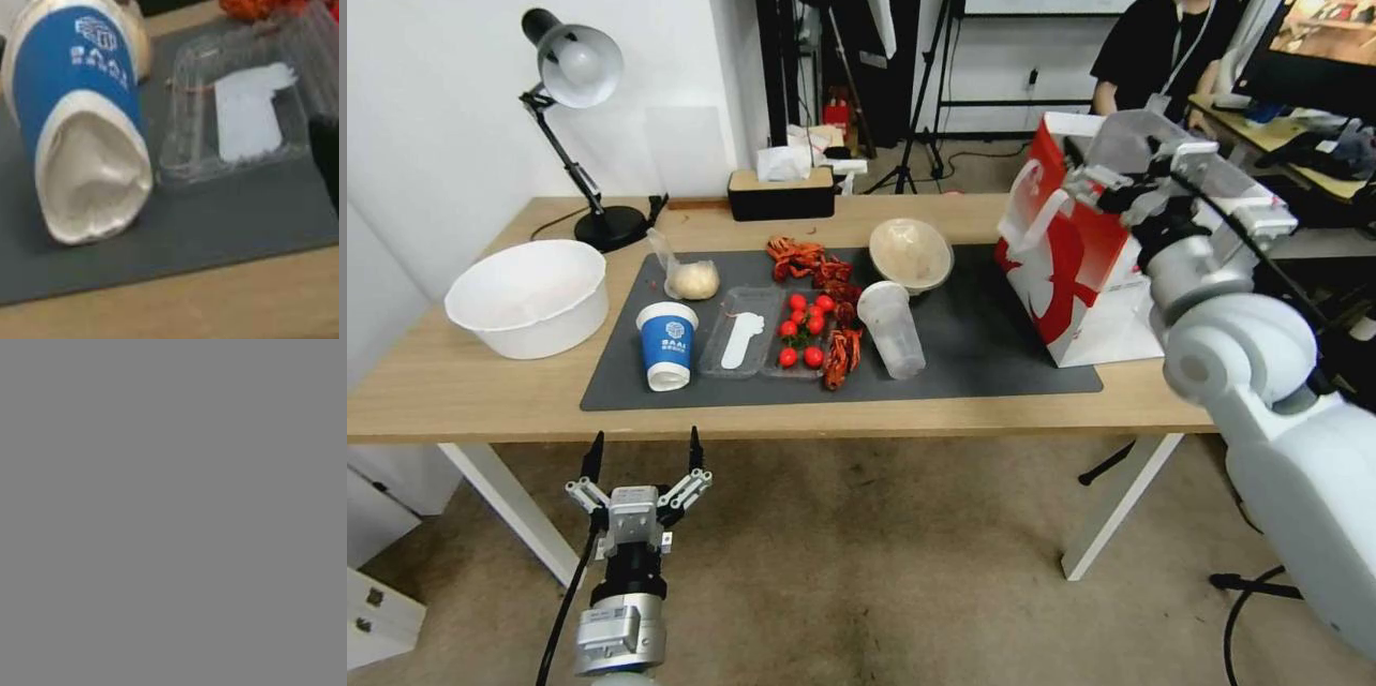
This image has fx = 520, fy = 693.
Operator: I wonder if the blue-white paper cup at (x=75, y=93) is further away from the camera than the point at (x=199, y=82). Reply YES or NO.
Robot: NO
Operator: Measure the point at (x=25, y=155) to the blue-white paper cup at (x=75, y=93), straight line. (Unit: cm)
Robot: It's about 15.7 cm.
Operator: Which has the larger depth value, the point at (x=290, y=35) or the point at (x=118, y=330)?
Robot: The point at (x=290, y=35), it's more distant.
